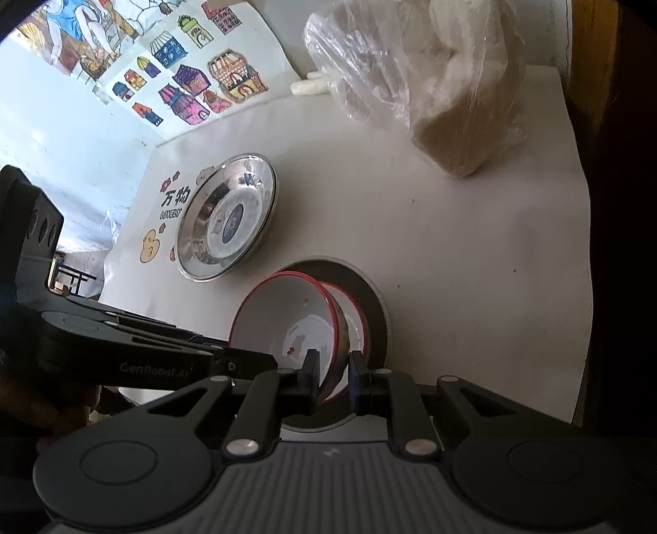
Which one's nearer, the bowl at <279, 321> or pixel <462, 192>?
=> bowl at <279, 321>
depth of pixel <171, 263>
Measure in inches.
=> 15.7
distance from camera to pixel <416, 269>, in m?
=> 0.237
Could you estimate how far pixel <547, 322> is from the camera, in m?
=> 0.177
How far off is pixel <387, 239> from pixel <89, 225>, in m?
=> 1.858
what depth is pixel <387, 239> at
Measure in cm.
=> 25.6
